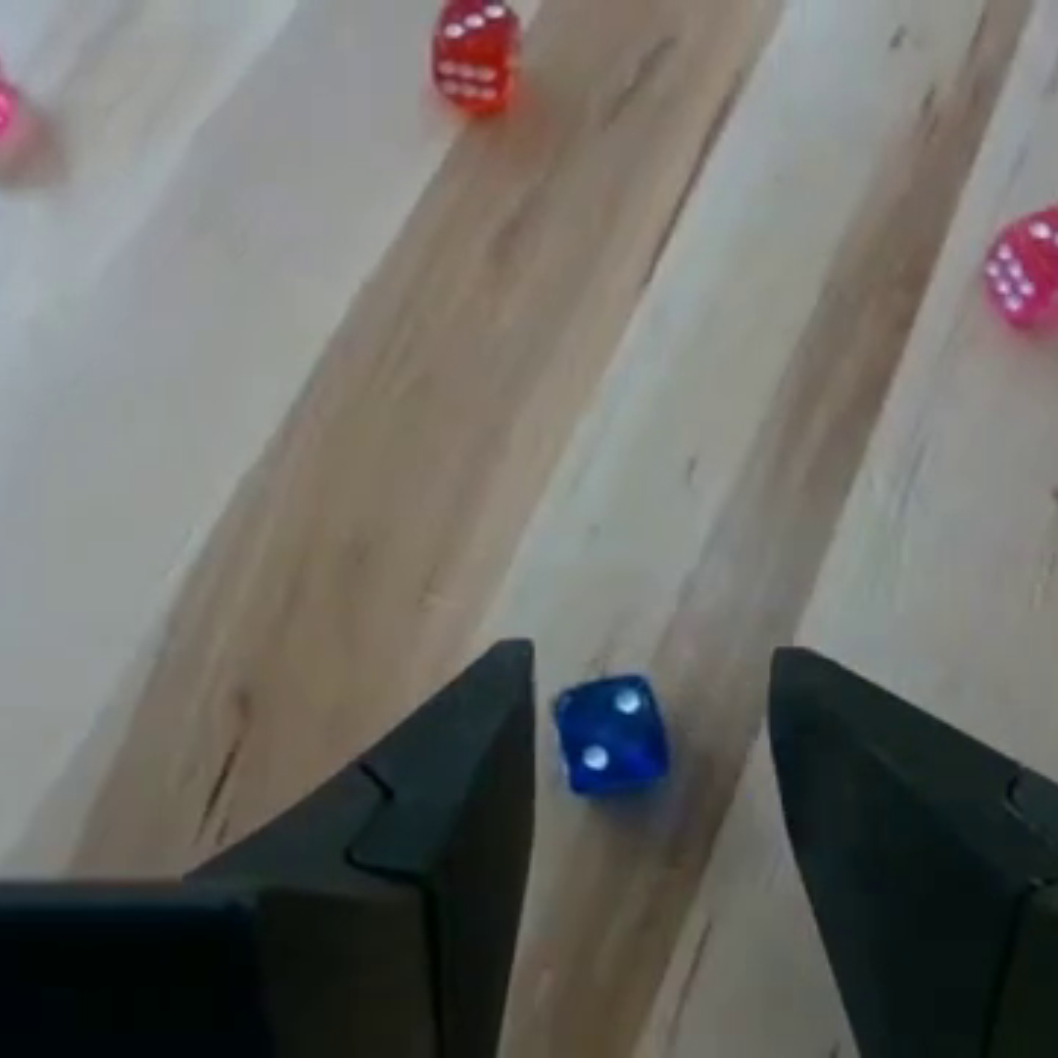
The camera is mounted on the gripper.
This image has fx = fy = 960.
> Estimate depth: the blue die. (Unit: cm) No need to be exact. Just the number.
13
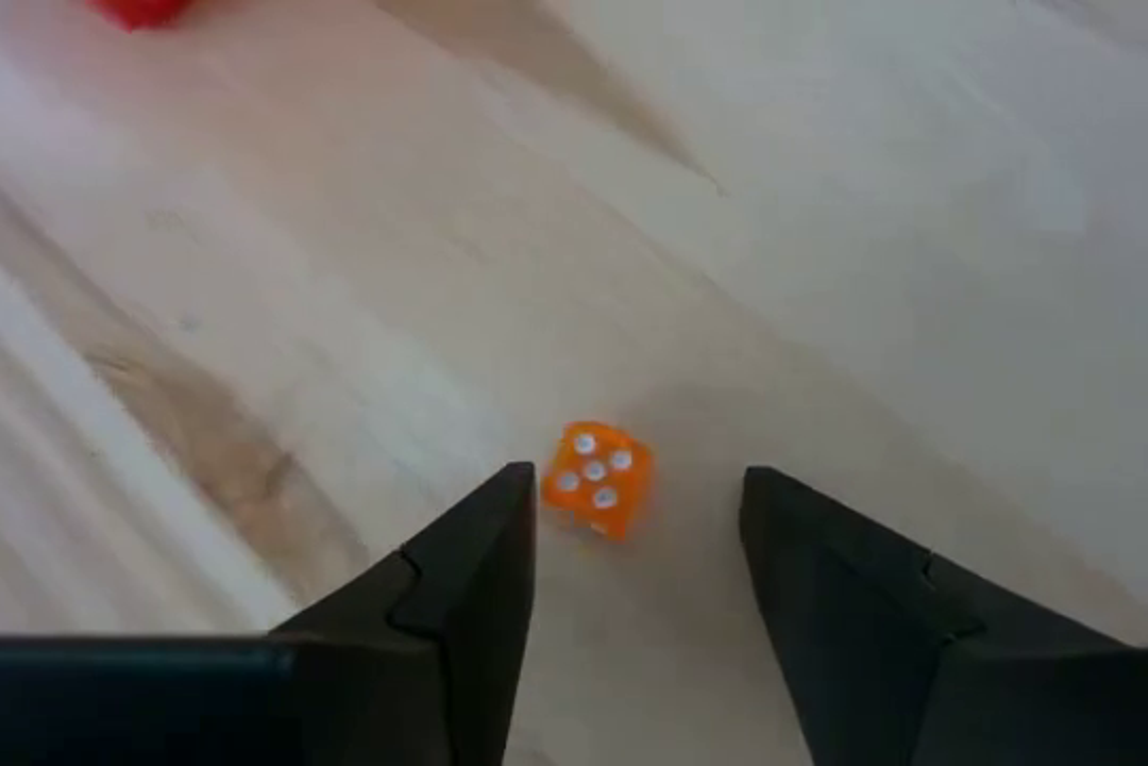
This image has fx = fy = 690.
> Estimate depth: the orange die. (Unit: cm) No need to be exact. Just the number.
11
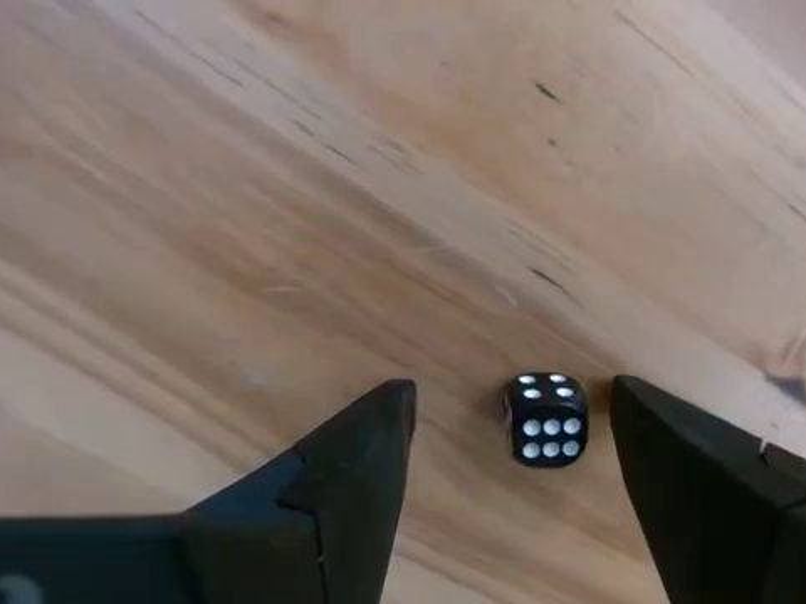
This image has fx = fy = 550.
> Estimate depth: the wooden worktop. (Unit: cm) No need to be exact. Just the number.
9
